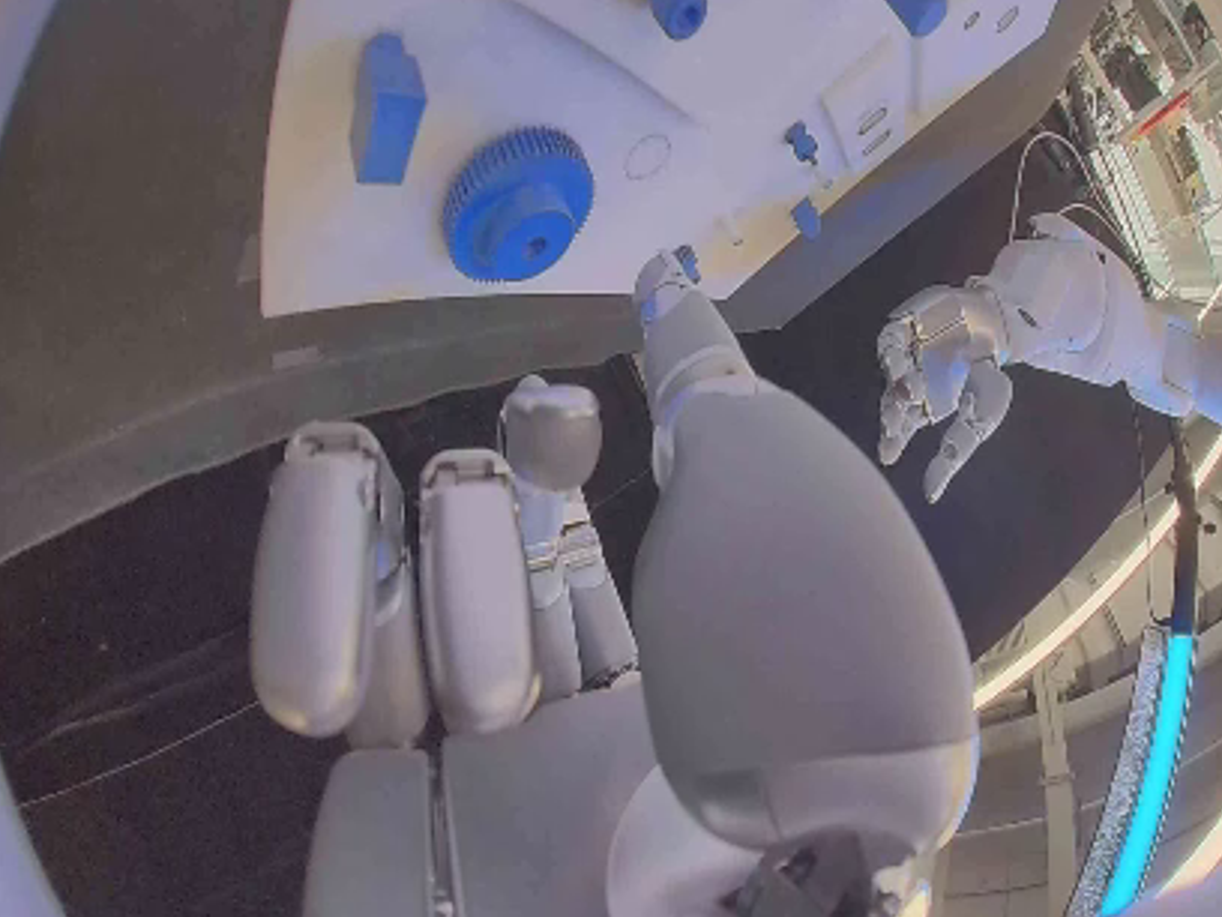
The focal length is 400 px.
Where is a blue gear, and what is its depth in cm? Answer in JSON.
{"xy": [522, 199], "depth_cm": 12.8}
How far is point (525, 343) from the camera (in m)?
0.271
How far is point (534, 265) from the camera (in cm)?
15.4
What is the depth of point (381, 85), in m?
0.062
